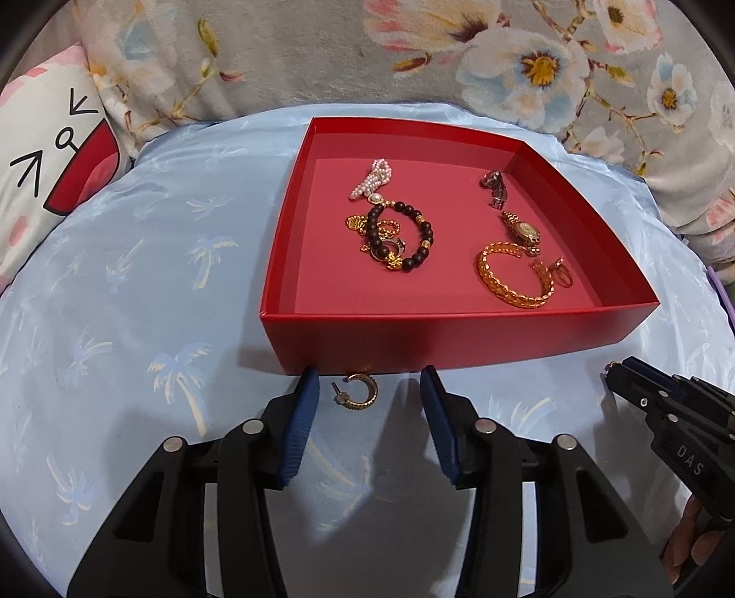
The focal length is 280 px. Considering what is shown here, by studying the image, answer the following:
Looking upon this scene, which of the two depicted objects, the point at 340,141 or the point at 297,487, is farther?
the point at 340,141

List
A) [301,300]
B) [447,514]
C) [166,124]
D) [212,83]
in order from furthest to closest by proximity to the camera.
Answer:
[166,124]
[212,83]
[301,300]
[447,514]

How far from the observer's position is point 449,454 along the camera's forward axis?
0.07 m

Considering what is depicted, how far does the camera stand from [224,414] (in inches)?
4.34

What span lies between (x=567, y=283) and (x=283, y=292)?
8.07 inches

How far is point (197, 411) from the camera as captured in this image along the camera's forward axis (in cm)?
10.8

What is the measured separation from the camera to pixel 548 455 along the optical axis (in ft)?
0.21

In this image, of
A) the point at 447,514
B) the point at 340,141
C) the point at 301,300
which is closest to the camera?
the point at 447,514

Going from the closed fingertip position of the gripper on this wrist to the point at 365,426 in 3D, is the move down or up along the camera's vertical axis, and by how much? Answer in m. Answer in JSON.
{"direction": "down", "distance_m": 0.021}

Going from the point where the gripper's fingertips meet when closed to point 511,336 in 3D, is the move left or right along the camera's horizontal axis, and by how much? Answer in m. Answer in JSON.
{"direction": "right", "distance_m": 0.063}

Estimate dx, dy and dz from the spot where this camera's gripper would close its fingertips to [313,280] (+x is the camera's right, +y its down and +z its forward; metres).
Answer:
(-0.032, -0.046, 0.035)

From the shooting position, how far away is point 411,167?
267 millimetres

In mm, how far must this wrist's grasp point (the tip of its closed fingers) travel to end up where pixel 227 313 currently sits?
85

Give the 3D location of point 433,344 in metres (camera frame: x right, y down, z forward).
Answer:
(0.027, 0.019, 0.111)

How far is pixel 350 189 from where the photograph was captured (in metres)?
0.23

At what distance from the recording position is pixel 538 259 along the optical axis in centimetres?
19.6

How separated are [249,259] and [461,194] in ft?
0.64

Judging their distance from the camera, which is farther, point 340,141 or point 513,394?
point 340,141

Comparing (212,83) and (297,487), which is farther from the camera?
(212,83)

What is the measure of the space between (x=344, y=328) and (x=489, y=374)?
0.09 metres

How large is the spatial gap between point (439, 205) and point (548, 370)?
0.16 metres

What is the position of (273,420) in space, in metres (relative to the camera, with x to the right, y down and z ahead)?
(-0.030, 0.038, 0.079)

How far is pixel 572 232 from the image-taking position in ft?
0.67

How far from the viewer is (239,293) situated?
156 mm

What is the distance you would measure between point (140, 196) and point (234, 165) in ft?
0.39

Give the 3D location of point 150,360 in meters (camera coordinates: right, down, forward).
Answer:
(-0.120, 0.034, 0.120)

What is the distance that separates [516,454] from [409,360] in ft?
0.22
